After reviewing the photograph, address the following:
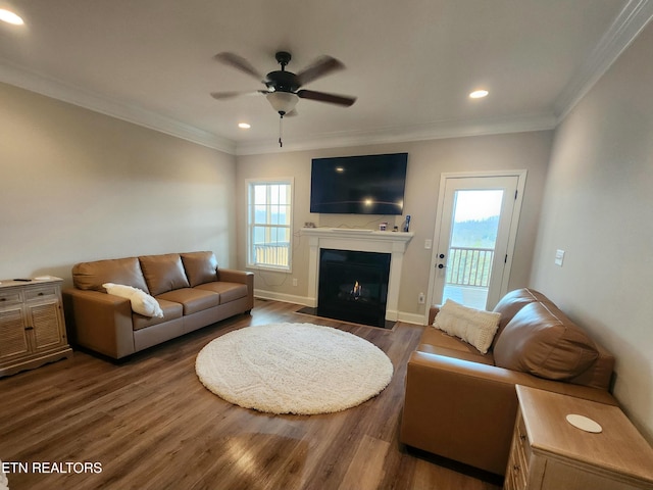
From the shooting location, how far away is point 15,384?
2123 mm

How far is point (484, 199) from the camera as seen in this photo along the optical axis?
10.8 ft

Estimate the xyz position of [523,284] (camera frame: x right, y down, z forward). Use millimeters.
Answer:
(2382, 474, 3180)

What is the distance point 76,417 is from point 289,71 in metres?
2.98

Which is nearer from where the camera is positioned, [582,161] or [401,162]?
[582,161]

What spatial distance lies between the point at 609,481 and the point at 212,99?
12.7 ft

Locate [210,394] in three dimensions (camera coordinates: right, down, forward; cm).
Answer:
(-94, 121, 213)

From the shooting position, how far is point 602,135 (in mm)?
1812

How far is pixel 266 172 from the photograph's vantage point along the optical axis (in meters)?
4.60

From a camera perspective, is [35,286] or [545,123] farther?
[545,123]

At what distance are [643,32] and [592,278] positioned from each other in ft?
4.61

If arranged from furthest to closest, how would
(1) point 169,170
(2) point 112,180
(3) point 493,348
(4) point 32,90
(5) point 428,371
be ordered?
(1) point 169,170 → (2) point 112,180 → (4) point 32,90 → (3) point 493,348 → (5) point 428,371

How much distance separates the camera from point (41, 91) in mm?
2541

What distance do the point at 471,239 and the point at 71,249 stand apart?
15.3 ft

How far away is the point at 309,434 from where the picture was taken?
1770 millimetres

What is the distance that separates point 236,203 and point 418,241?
3.32 metres

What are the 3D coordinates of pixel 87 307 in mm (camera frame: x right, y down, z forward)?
(-2298, 603, 2531)

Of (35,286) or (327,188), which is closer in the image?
(35,286)

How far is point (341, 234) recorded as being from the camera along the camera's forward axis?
157 inches

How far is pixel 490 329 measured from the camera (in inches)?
80.4

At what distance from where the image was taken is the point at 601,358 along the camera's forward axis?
132cm

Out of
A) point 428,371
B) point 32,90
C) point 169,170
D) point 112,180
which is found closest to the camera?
point 428,371

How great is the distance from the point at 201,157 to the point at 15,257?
2.46 meters
